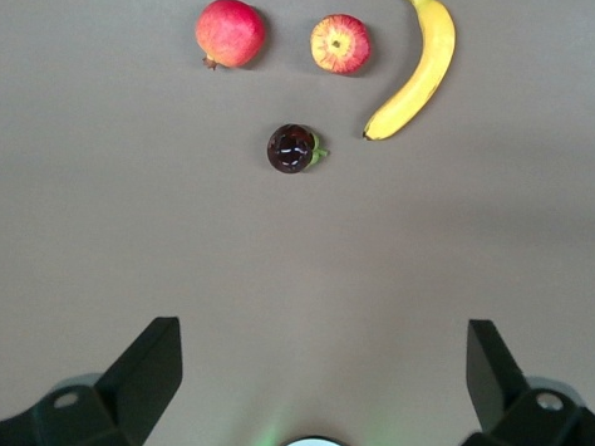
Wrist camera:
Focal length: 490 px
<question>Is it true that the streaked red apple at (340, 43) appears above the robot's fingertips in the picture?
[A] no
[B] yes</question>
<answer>B</answer>
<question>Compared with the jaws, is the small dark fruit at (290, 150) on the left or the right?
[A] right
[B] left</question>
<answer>B</answer>
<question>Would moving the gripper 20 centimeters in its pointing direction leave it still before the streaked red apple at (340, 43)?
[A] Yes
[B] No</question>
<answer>A</answer>
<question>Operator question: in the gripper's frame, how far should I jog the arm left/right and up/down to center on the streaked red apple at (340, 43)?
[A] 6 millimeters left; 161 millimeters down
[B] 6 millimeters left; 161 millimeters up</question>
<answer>B</answer>
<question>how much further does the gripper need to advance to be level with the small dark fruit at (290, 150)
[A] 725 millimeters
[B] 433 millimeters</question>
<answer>B</answer>
